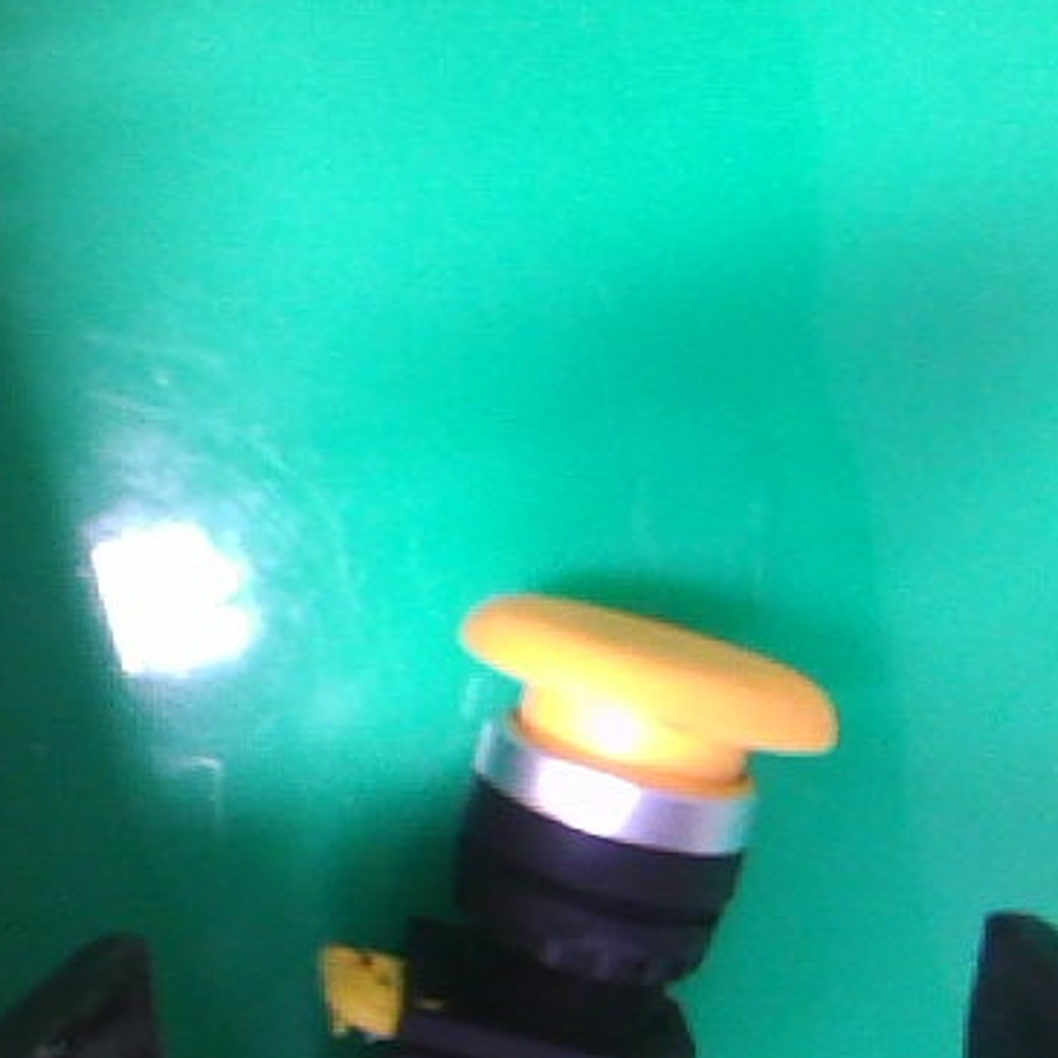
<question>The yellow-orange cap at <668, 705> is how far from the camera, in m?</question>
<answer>Approximately 0.116 meters</answer>
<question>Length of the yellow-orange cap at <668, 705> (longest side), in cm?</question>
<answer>Approximately 3.1 centimeters</answer>
